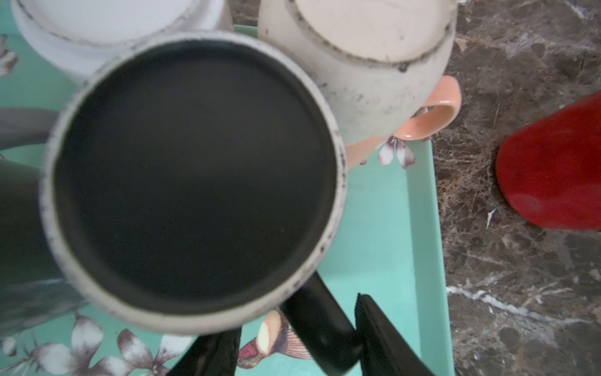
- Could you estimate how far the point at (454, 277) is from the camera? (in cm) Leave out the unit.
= 16.2
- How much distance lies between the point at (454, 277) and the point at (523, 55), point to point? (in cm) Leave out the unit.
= 22.1
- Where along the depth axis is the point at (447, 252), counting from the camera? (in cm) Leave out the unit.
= 16.5
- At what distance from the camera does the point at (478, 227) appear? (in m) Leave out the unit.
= 0.172
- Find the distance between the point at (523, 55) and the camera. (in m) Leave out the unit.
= 0.209
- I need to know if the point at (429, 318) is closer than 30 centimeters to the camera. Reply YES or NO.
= YES
